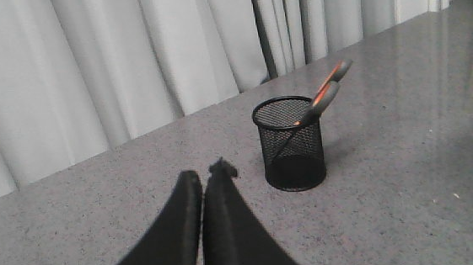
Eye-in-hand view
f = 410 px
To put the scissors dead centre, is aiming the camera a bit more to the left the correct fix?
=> no
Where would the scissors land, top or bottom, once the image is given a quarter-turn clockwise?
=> bottom
